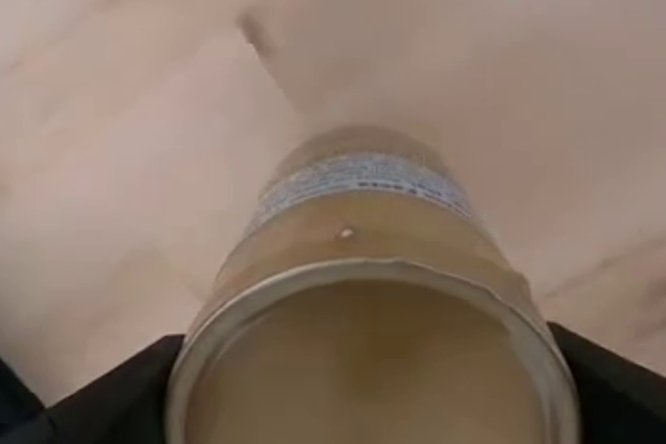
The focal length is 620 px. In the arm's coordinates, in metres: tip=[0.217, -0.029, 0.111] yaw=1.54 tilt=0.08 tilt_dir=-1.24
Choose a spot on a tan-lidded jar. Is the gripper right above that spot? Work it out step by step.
Tan-lidded jar: pixel (374, 412)
Where the gripper would land: (350, 361)
Gap right in the picture ≈ 0.003 m
Gap up in the picture ≈ 0.005 m (measured parallel to the ground, though from here the point appears below the landing spot)
Picture right, in the arm's axes = (cos(yaw), sin(yaw)) = (cos(1.54), sin(1.54)) = (0.031, 1.000)
Picture up, in the arm's axes = (-sin(yaw), cos(yaw)) = (-1.000, 0.031)
Move = gap right × picture right + gap up × picture up = 0.003 × (0.031, 1.000) + 0.005 × (-1.000, 0.031) = (-0.005, 0.003) m
Goal = tip + move = (0.217, -0.029) + (-0.005, 0.003) = (0.212, -0.026) m
Distance to move = √((-0.005)² + 0.003²) = 0.006 m
Lined up (within 0.02 m)? 0.006 < 0.02, so yes
